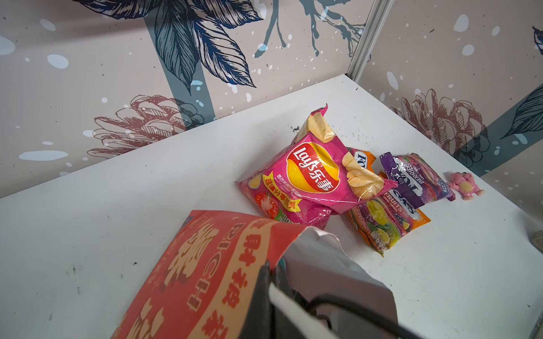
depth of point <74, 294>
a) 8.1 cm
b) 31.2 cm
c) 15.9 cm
b
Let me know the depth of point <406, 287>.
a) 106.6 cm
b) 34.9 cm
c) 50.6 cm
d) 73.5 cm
b
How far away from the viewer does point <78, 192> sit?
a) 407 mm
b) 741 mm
a
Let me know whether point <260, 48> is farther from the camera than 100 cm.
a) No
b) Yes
a
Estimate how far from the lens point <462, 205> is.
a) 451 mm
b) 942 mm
a
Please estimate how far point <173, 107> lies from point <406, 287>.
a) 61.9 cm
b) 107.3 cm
a
